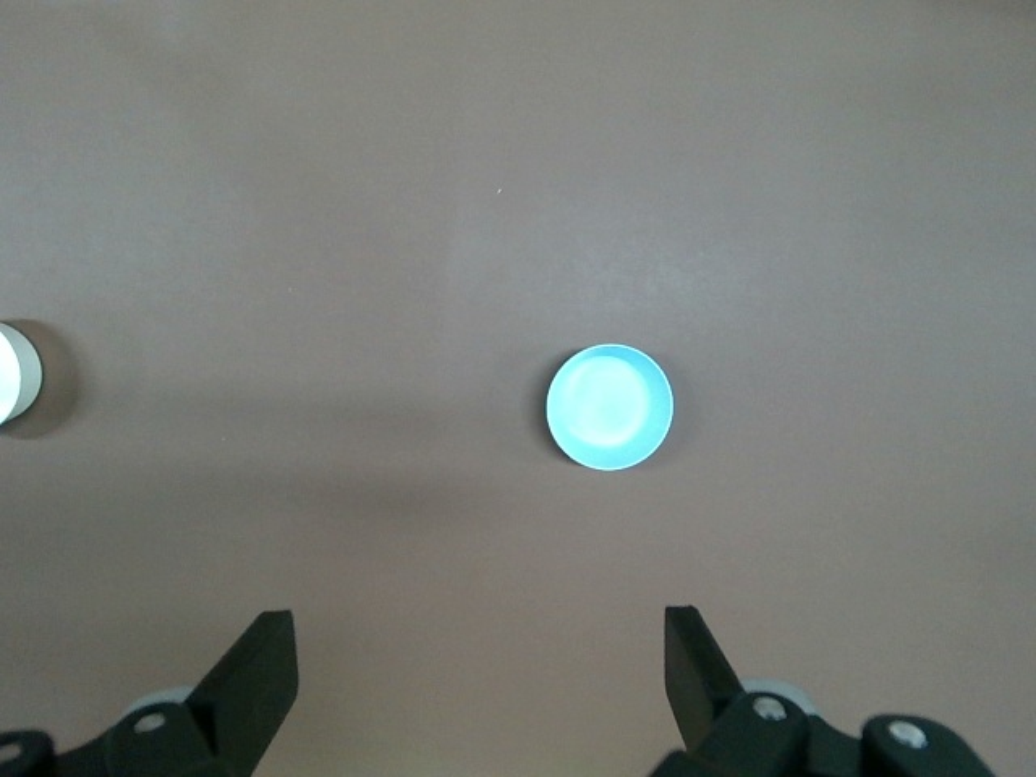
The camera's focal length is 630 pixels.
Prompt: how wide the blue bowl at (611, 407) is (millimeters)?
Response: It measures about 125 mm.

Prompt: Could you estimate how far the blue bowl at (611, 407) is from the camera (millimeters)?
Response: I'd estimate 630 mm.

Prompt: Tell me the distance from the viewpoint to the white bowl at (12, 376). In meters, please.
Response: 0.58 m or so.

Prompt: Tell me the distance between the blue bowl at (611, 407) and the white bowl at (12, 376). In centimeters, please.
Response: About 57 cm, straight-line.

